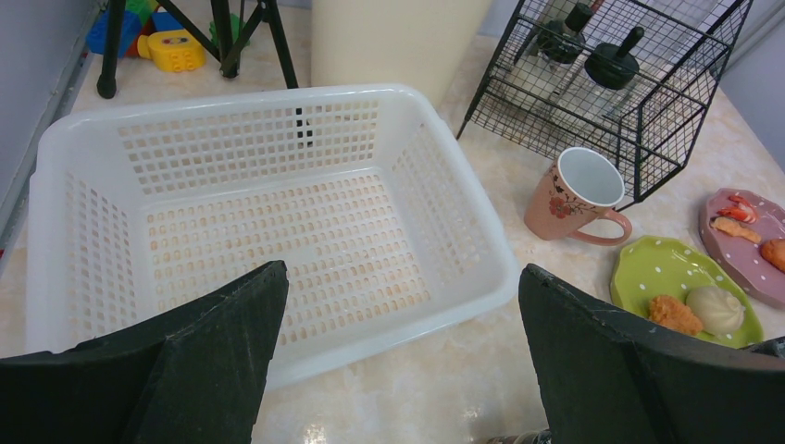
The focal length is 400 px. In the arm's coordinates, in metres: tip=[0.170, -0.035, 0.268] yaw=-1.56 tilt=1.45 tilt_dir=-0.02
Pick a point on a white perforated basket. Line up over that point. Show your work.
White perforated basket: at (317, 178)
Where the gripper would land: (337, 396)
Offset right in the picture ~ -0.042 m
Offset up in the picture ~ 0.235 m
Picture right, in the arm's axes = (cos(yaw), sin(yaw)) = (cos(-1.56), sin(-1.56)) = (0.011, -1.000)
Picture up, in the arm's axes = (-sin(yaw), cos(yaw)) = (1.000, 0.011)
Move = offset right * picture right + offset up * picture up = -0.042 * (0.011, -1.000) + 0.235 * (1.000, 0.011) = (0.235, 0.045) m
Goal = tip + move = (0.170, -0.035) + (0.235, 0.045) = (0.405, 0.010) m
Length of the move = sqrt(0.235**2 + 0.045**2) = 0.239 m
Lined up before moving (within 0.02 m)? 0.239 >= 0.02, so no
